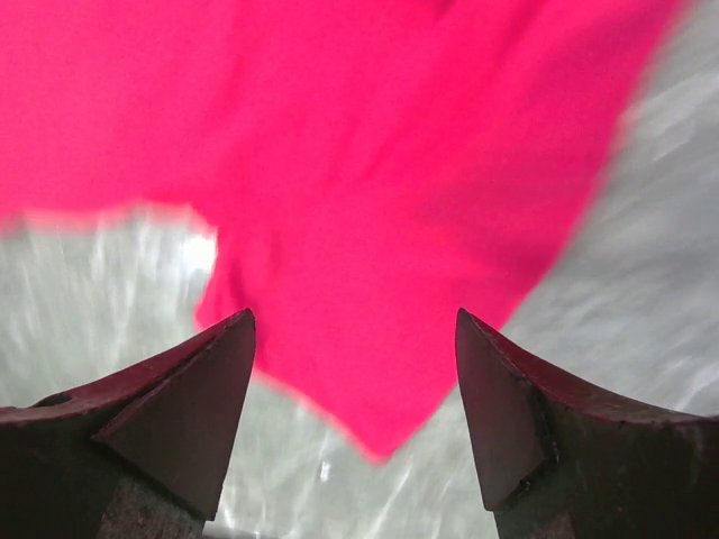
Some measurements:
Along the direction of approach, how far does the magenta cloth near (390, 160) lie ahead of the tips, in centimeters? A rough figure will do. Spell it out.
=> ten centimetres
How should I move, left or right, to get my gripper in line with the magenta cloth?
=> right
